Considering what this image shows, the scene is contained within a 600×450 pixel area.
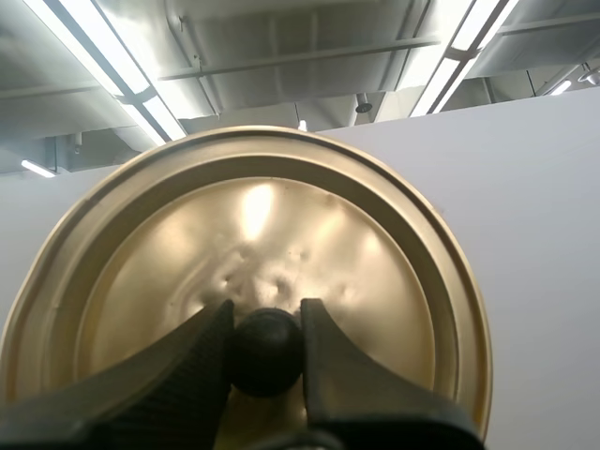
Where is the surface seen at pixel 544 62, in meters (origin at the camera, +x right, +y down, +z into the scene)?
(0.990, -0.676, 1.505)

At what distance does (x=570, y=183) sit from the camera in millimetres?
433

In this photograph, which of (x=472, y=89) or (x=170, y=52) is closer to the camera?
(x=170, y=52)

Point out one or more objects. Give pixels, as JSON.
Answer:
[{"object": "black knob", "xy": [267, 352]}]

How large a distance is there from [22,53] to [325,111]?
124.4 centimetres

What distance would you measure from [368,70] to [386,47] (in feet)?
0.42

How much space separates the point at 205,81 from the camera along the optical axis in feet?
4.09

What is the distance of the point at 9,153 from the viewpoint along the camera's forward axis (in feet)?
5.76

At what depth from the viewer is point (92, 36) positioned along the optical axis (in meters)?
0.86

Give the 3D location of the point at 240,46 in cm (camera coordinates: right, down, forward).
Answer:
(-20.2, -54.2, 110.5)

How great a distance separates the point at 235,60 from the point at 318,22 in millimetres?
290

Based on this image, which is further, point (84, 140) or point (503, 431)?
point (84, 140)

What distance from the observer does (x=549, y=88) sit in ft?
6.39

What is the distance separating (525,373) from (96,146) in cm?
216.8

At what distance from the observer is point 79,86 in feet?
4.16

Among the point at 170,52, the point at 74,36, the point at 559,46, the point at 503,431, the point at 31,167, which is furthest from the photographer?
the point at 31,167

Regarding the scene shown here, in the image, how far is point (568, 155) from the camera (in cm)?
44.5

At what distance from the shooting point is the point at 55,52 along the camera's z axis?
1.11 metres
